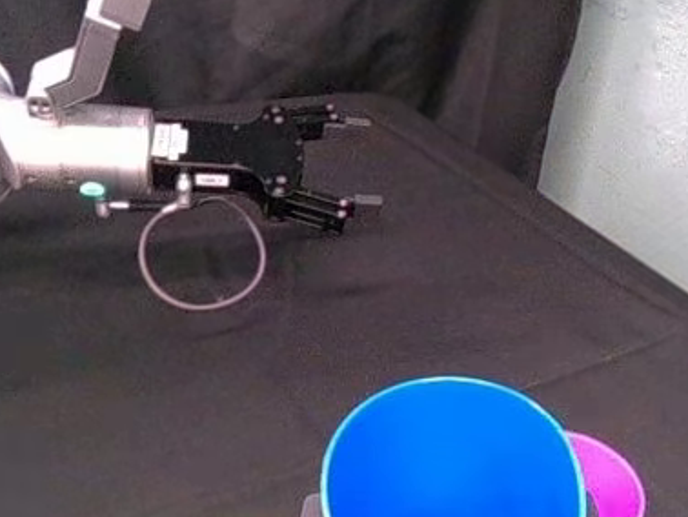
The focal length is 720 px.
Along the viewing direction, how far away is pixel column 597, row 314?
Approximately 54.5cm

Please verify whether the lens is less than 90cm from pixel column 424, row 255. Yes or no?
Yes

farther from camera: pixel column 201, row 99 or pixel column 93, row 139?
Pixel column 201, row 99

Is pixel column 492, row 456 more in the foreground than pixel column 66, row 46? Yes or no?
Yes

